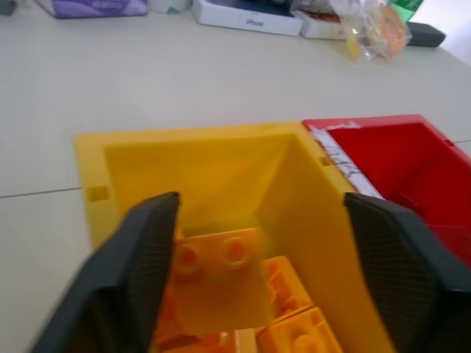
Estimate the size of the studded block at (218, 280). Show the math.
True span: about 3.5 cm
Opposite edges: (212, 234), (225, 330)
Apparent span = sqrt((225 - 212)^2 + (330 - 234)^2) = 97 px
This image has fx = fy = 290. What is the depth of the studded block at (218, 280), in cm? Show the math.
Distance = focal length * true span / apparent span = 290 * 3.5 / 97 = 10.5 cm
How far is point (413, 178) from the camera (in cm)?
23.7
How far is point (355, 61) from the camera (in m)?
0.493
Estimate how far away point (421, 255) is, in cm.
6.2
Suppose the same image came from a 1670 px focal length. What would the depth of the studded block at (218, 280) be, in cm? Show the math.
Distance = focal length * true span / apparent span = 1670 * 3.5 / 97 = 60.3 cm
